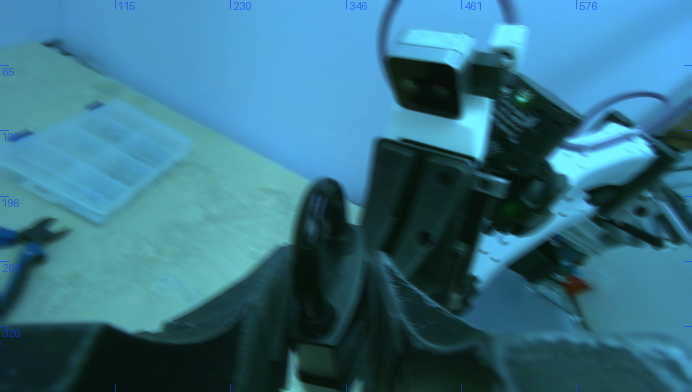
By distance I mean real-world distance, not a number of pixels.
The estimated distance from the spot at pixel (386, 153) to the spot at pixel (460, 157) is 4.1 cm.
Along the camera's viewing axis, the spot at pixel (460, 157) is 19.1 cm out.
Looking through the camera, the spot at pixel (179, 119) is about 67.2 cm away.
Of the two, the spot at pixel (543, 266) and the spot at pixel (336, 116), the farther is the spot at pixel (543, 266).
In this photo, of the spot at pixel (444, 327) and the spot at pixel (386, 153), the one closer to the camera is the spot at pixel (444, 327).
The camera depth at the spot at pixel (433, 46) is 17.9 cm.
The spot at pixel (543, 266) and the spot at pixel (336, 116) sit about 62.6 cm from each other.
